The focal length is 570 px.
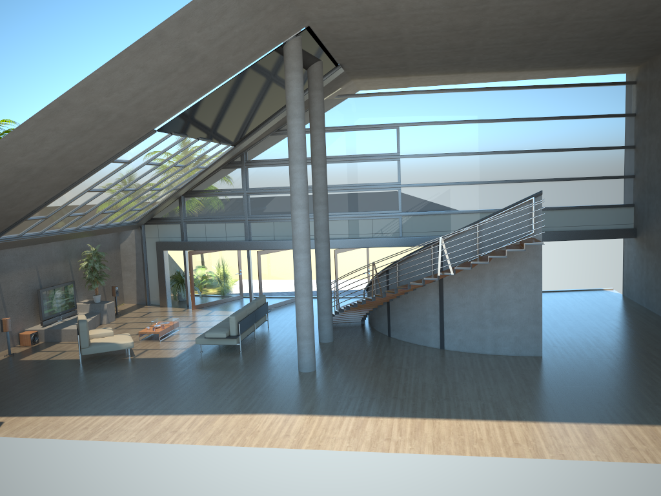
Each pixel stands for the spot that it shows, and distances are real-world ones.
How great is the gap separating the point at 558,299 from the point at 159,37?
48.8 feet

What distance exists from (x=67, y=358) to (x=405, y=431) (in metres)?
9.08

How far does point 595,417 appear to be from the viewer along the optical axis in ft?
30.5

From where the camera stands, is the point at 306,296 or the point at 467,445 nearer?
the point at 467,445

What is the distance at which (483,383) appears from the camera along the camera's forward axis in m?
11.1

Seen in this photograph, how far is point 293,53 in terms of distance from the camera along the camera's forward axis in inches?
452

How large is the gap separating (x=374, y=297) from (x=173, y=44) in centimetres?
696

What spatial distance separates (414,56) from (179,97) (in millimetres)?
6401

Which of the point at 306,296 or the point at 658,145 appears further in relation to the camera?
the point at 658,145

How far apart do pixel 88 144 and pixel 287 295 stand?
9.82 m

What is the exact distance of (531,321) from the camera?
12.6m

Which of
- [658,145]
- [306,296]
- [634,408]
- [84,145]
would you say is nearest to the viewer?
[634,408]

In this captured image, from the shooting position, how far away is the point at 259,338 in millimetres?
15096

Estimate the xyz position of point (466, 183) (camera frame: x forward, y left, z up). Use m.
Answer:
(17.62, -4.18, 2.00)

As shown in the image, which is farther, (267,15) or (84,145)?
(84,145)

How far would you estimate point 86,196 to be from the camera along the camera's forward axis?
45.4ft

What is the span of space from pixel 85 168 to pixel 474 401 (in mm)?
9113

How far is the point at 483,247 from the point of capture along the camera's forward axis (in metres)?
12.7

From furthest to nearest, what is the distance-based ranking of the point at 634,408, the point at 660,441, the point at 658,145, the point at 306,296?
the point at 658,145 → the point at 306,296 → the point at 634,408 → the point at 660,441

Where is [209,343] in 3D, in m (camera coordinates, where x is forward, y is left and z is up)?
(13.93, 2.94, -2.32)

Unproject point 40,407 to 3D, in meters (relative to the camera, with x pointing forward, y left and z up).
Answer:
(10.75, 5.43, -2.99)

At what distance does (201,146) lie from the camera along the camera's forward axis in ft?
49.6

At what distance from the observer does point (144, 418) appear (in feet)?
32.8
